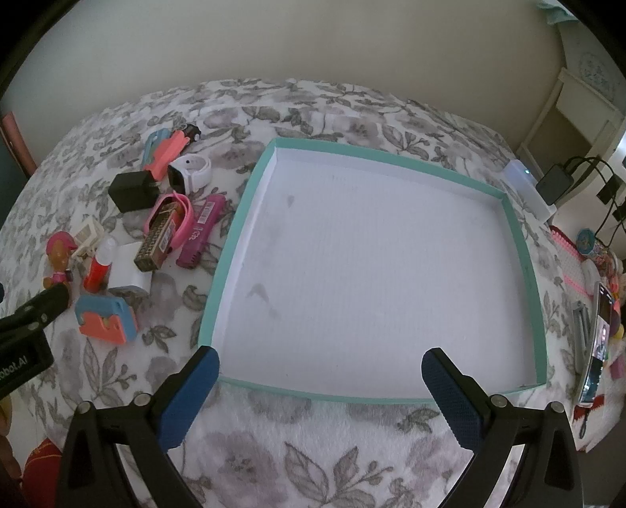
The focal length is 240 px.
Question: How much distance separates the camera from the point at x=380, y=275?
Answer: 19.7 cm

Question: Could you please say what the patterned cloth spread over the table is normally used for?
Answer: Covering and protecting a table

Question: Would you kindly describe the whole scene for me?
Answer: A table covered with a grey and white floral cloth stands against a plain, pale wall. A robot's gripper reaches in from the bottom, with a cluster of small colourful items on the left of the table and a white surface with a green border in the centre. More items and some dark cables can be seen on the right.

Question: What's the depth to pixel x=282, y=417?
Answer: 14.0 cm

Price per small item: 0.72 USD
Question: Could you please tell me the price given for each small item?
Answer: The price given for each small item is 0.72 USD.

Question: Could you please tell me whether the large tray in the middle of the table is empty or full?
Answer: It is empty.

